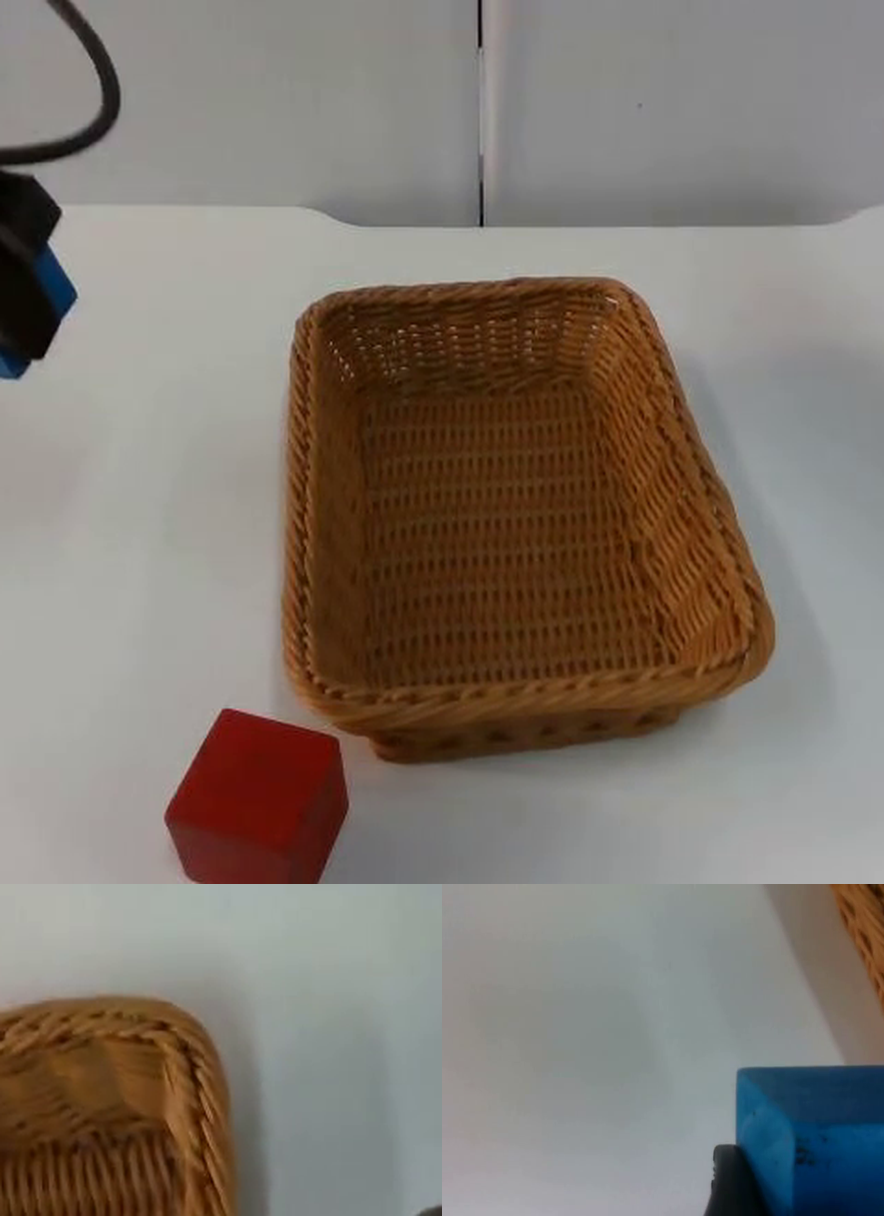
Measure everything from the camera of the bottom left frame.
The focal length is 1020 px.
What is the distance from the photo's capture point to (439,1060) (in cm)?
36.3

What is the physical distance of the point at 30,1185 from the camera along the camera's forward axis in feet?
1.280

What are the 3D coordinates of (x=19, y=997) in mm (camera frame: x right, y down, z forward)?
(-80, -21, 422)

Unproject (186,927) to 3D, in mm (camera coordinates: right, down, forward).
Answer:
(-14, -49, 407)

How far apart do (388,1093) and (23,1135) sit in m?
0.135

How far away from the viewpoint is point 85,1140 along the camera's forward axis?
15.22 inches

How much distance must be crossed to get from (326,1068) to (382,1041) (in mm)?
23

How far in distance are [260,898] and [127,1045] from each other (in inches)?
3.85

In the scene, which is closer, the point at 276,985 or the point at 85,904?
the point at 276,985

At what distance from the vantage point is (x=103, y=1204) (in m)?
0.378

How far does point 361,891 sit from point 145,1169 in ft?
0.432

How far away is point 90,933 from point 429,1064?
0.148 metres

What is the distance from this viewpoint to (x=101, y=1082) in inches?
14.15

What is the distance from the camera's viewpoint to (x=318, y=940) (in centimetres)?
38.9

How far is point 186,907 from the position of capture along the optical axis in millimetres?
409

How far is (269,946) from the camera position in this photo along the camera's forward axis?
0.395 metres

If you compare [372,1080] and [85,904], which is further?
[85,904]

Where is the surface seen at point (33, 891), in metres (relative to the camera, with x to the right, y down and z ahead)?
(-0.077, -0.066, 0.432)

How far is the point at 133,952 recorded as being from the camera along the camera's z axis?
1.350 ft

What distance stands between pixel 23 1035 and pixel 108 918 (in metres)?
0.092
